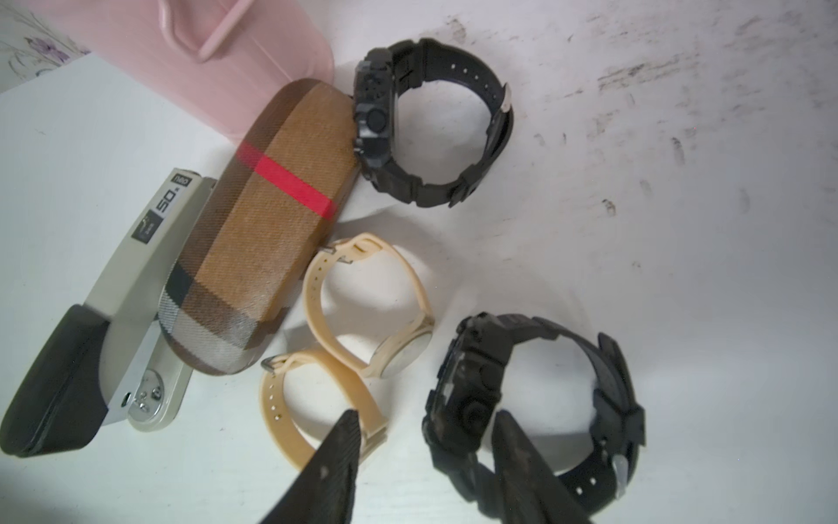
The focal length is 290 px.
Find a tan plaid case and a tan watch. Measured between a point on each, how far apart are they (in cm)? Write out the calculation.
Tan plaid case: pixel (266, 221), depth ≈ 14.7 cm
Tan watch: pixel (359, 248), depth ≈ 16.3 cm
Offset in the image plane ≈ 4.5 cm
Depth offset = 16.3 - 14.7 = 1.6 cm
Straight-line distance = √(offset in the image plane² + depth offset²) = √(4.5² + 1.6²) = 4.8 cm
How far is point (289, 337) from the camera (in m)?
0.174
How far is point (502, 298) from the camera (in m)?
0.150
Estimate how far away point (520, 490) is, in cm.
7.0
